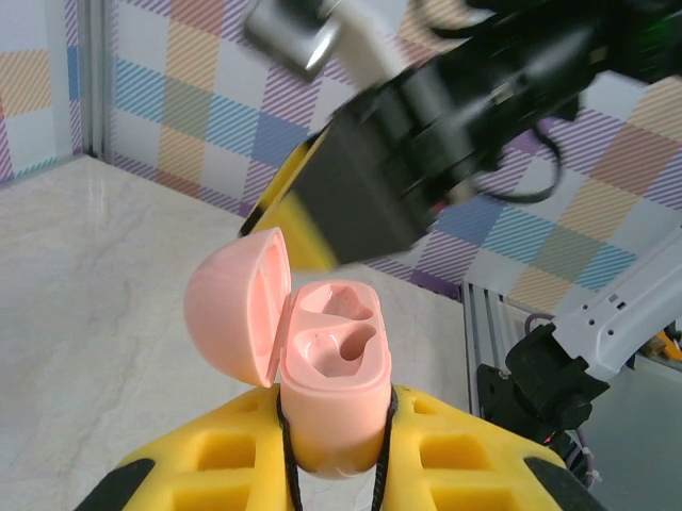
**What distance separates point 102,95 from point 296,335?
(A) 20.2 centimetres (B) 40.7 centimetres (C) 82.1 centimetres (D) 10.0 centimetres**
(C) 82.1 centimetres

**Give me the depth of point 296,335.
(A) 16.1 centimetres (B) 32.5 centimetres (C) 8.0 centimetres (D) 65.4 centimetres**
(C) 8.0 centimetres

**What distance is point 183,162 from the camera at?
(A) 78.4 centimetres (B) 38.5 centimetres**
(A) 78.4 centimetres

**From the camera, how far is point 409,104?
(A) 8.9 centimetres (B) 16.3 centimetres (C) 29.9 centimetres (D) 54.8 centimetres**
(B) 16.3 centimetres

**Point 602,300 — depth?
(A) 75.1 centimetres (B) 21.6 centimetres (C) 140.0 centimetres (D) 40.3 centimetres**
(D) 40.3 centimetres

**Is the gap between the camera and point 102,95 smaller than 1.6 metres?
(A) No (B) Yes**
(B) Yes

